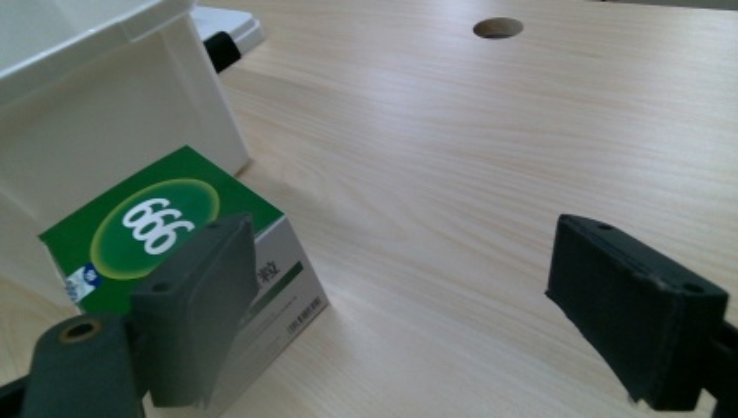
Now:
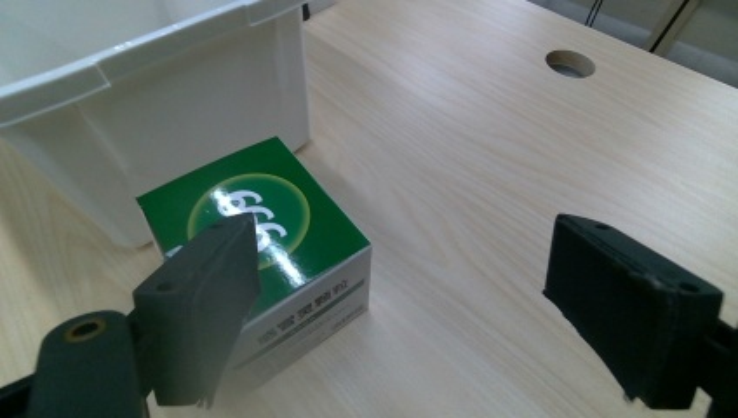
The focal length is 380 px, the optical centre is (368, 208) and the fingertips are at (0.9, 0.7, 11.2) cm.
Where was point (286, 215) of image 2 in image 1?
[194, 211]
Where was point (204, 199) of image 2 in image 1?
[109, 217]
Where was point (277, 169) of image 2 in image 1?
[189, 173]
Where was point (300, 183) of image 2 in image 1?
[213, 181]
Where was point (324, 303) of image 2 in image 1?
[258, 296]
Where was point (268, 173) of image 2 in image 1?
[179, 178]
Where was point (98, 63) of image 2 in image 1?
out of view
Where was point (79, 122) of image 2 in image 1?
out of view
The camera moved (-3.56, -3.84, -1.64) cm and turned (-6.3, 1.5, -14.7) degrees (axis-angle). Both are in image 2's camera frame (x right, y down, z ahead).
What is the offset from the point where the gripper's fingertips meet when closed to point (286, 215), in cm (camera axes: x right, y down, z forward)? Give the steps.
In image 1: (194, 211)
Lens distortion: small
Without the rotation = (194, 211) rotated by (6.3, -1.5, 14.7) degrees = (190, 123)
Disparity in x = 190 - 286 = -96 px
Pixels from centre = 190 - 368 = -178 px
Depth = (focal length × move right - pixels from centre × move ahead) / disparity = (380 × (-3.56) - (-178) × (-1.64)) / (-96) = (-1352.8 - 291.92) / (-96) = -1644.72 / (-96) = 17.1 cm
Right of the camera = (x - centre x) × depth / focal length = (286 - 368) × 17.1 / 380 = -3.7 cm
Down from the camera = (y - centre y) × depth / focal length = (215 - 208) × 17.1 / 380 = 0.3 cm
Offset = (right, down, depth) - fingertips = (-3.7, 0.3, 17.1) - (0.9, 0.7, 11.2) = (-4.6, -0.4, 5.9) cm
If I closed now, would that point be between the fingertips? no
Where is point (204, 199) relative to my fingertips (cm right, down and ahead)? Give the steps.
In image 1: (109, 217)
Lens distortion: small
Without the rotation = (109, 217) rotated by (6.3, -1.5, 14.7) degrees = (103, 106)
Disparity in x = 103 - 204 = -101 px
Pixels from centre = 103 - 368 = -265 px
Depth = (focal length × move right - pixels from centre × move ahead) / disparity = (380 × (-3.56) - (-265) × (-1.64)) / (-101) = (-1352.8 - 434.6) / (-101) = -1787.4 / (-101) = 17.7 cm
Right of the camera = (x - centre x) × depth / focal length = (204 - 368) × 17.7 / 380 = -7.6 cm
Down from the camera = (y - centre y) × depth / focal length = (199 - 208) × 17.7 / 380 = -0.4 cm
Offset = (right, down, depth) - fingertips = (-7.6, -0.4, 17.7) - (0.9, 0.7, 11.2) = (-8.5, -1.1, 6.5) cm
If I closed now, would that point be between the fingertips? no
